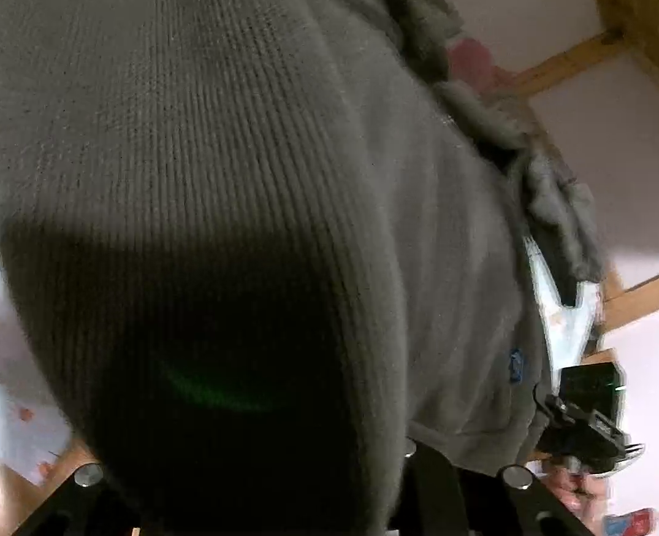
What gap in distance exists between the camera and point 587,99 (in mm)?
1280

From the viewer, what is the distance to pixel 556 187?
582 mm

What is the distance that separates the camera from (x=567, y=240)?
0.60 meters

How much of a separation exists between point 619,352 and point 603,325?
5.00 inches

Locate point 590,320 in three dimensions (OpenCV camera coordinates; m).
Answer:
(0.636, 0.115, 0.760)

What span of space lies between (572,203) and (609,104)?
117.7 centimetres

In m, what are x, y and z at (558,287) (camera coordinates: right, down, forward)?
(0.449, 0.031, 0.646)

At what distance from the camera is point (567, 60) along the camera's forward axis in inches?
52.50

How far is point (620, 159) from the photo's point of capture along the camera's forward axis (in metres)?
1.14

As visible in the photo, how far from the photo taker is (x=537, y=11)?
1150 millimetres

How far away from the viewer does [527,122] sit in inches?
46.67

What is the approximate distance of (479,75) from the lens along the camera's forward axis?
1.05 m

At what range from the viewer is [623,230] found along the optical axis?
107.9cm

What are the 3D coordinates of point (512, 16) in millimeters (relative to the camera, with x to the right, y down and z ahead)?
(769, -1053, 1187)
